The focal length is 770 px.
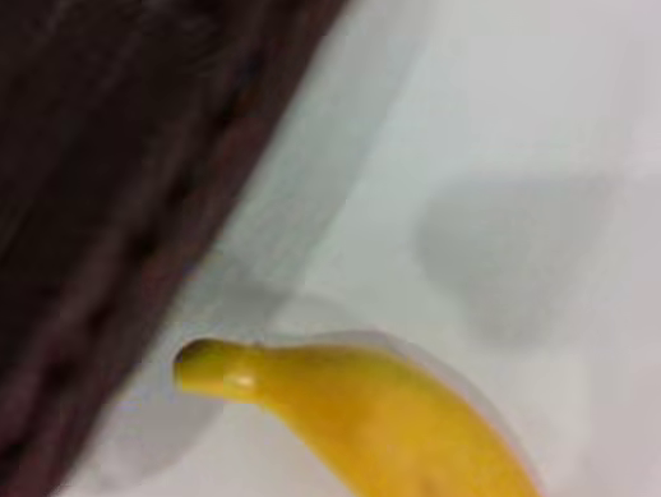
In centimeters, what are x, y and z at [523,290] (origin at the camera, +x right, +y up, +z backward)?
(6.1, -1.3, -24.4)

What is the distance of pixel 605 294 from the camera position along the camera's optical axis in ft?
0.807

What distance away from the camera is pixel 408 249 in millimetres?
245

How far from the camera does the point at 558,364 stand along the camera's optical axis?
24.0 centimetres

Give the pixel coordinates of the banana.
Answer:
[401,446]

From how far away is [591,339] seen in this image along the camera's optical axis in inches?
9.55

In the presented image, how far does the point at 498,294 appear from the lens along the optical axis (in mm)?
244

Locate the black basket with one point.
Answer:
(61, 211)

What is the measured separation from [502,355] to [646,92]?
10.2cm

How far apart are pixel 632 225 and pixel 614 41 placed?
2.52 inches

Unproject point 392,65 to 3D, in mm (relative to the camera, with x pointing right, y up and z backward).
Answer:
(20, 61, -258)

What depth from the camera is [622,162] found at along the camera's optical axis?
0.256m

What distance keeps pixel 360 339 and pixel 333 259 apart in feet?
0.086

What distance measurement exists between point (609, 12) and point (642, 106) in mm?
35

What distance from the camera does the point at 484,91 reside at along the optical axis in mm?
259

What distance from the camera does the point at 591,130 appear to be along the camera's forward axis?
258mm
